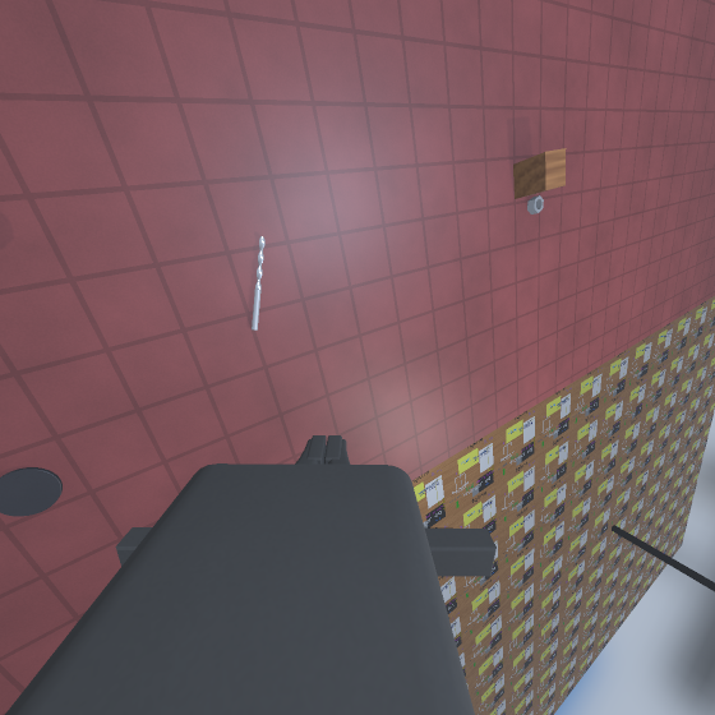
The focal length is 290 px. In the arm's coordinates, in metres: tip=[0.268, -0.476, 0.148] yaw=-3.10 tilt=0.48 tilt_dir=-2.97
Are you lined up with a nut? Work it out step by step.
Nut: at (535, 204)
Where the gripper would land: (275, 378)
Offset right in the picture ≈ 0.237 m
Offset up in the picture ≈ 0.134 m
Picture right, in the arm's axes = (cos(yaw), sin(yaw)) = (cos(-3.10), sin(-3.10)) = (-0.999, -0.042)
Picture up, in the arm's axes = (-sin(yaw), cos(yaw)) = (0.042, -0.999)
Move = offset right * picture right + offset up * picture up = 0.237 * (-0.999, -0.042) + 0.134 * (0.042, -0.999) = (-0.231, -0.144) m
Target = tip + move = (0.268, -0.476) + (-0.231, -0.144) = (0.037, -0.620) m
Distance to move = sqrt((-0.231)^2 + (-0.144)^2) = 0.272 m
Lined up (within 0.02 m)? 0.272 >= 0.02, so no
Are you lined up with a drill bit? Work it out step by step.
Drill bit: at (258, 286)
Where the gripper would land: (275, 378)
Offset right in the picture ≈ -0.008 m
Offset up in the picture ≈ 0.058 m
Picture right, in the arm's axes = (cos(yaw), sin(yaw)) = (cos(-3.10), sin(-3.10)) = (-0.999, -0.042)
Picture up, in the arm's axes = (-sin(yaw), cos(yaw)) = (0.042, -0.999)
Move = offset right * picture right + offset up * picture up = -0.008 * (-0.999, -0.042) + 0.058 * (0.042, -0.999) = (0.010, -0.058) m
Target = tip + move = (0.268, -0.476) + (0.010, -0.058) = (0.278, -0.534) m
Distance to move = sqrt(0.010^2 + (-0.058)^2) = 0.059 m
Lined up (within 0.02 m)? 0.059 >= 0.02, so no
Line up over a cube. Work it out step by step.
Cube: at (539, 173)
Where the gripper would land: (275, 378)
Offset right in the picture ≈ 0.212 m
Offset up in the picture ≈ 0.151 m
Picture right, in the arm's axes = (cos(yaw), sin(yaw)) = (cos(-3.10), sin(-3.10)) = (-0.999, -0.042)
Picture up, in the arm's axes = (-sin(yaw), cos(yaw)) = (0.042, -0.999)
Move = offset right * picture right + offset up * picture up = 0.212 * (-0.999, -0.042) + 0.151 * (0.042, -0.999) = (-0.205, -0.160) m
Target = tip + move = (0.268, -0.476) + (-0.205, -0.160) = (0.063, -0.636) m
Distance to move = sqrt((-0.205)^2 + (-0.160)^2) = 0.260 m
Lined up to begin with (within 0.02 m)? 0.260 >= 0.02, so no
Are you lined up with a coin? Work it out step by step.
Coin: at (28, 490)
Where the gripper would land: (275, 378)
Offset right in the picture ≈ -0.122 m
Offset up in the picture ≈ -0.041 m
Picture right, in the arm's axes = (cos(yaw), sin(yaw)) = (cos(-3.10), sin(-3.10)) = (-0.999, -0.042)
Picture up, in the arm's axes = (-sin(yaw), cos(yaw)) = (0.042, -0.999)
Move = offset right * picture right + offset up * picture up = -0.122 * (-0.999, -0.042) + (-0.041) * (0.042, -0.999) = (0.120, 0.046) m
Target = tip + move = (0.268, -0.476) + (0.120, 0.046) = (0.388, -0.430) m
Distance to move = sqrt(0.120^2 + 0.046^2) = 0.129 m
Lined up (within 0.02 m)? 0.129 >= 0.02, so no
